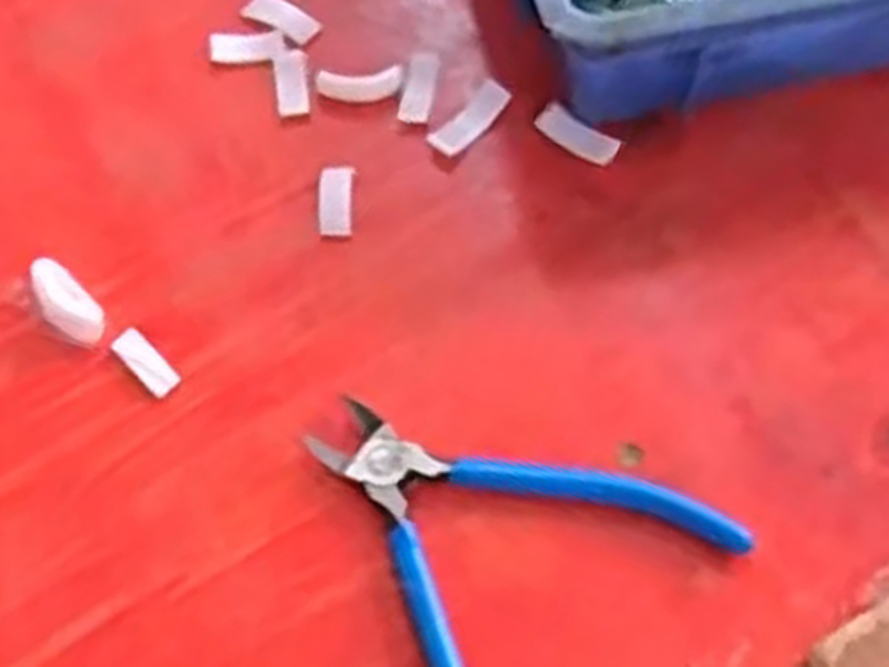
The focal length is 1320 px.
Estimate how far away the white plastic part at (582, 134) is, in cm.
53.2
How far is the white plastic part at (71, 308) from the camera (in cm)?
49.0
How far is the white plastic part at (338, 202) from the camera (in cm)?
51.6
